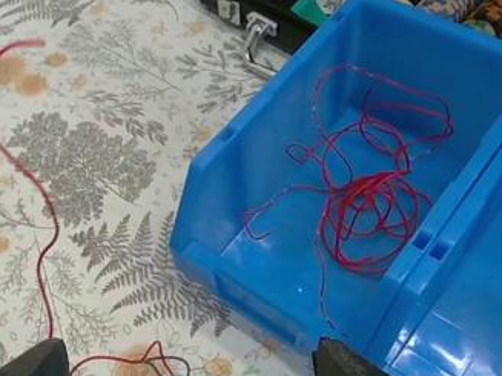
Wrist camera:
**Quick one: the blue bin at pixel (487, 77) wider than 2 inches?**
Yes.

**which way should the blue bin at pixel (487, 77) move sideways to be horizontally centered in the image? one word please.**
left

